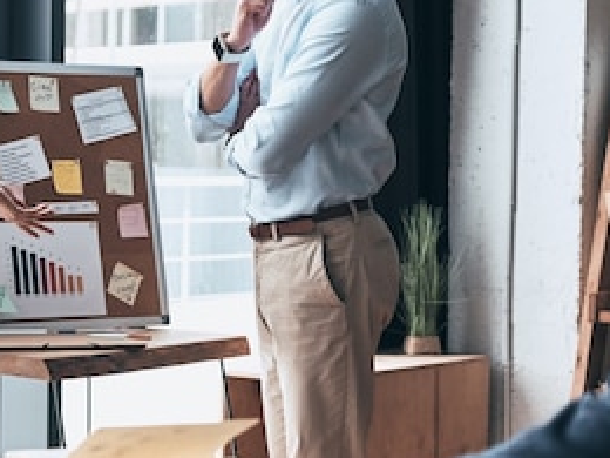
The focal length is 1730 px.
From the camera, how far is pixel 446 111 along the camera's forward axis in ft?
15.7

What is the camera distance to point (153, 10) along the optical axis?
4.49m

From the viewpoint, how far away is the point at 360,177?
3.63 m

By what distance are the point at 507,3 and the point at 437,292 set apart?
31.1 inches

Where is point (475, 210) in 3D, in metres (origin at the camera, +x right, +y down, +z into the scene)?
(0.46, -0.05, 4.74)

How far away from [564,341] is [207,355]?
137 centimetres

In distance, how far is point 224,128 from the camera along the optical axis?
385 cm

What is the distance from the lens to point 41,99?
374cm

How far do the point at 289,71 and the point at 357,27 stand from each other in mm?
164

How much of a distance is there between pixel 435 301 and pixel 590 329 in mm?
439

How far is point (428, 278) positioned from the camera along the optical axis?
15.3ft

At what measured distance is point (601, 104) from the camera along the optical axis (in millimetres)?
4609

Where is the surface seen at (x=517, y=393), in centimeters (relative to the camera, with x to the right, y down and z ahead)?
(57, 44, 471)

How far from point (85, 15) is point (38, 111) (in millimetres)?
605

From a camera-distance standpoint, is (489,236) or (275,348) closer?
(275,348)

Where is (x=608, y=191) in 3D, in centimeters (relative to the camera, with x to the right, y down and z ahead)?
(77, -9, 447)

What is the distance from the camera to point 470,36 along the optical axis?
475 centimetres

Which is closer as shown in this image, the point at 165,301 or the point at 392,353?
the point at 165,301

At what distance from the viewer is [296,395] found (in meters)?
3.60

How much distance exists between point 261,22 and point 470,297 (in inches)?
49.6

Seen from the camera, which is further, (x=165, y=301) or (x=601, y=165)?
(x=601, y=165)
